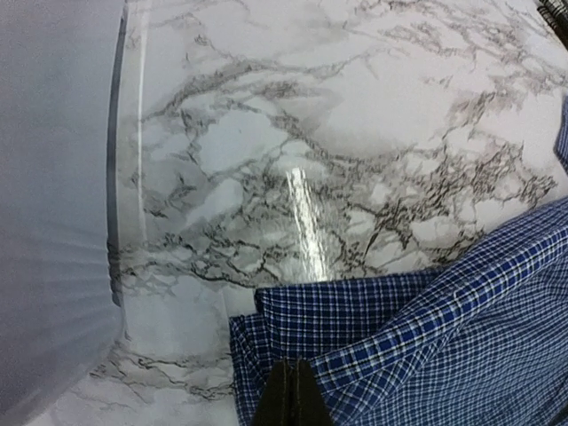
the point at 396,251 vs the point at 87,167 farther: point at 396,251
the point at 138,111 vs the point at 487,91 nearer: point at 138,111
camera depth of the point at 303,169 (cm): 19
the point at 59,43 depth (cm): 9
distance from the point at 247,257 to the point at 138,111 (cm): 13
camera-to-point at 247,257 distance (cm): 17
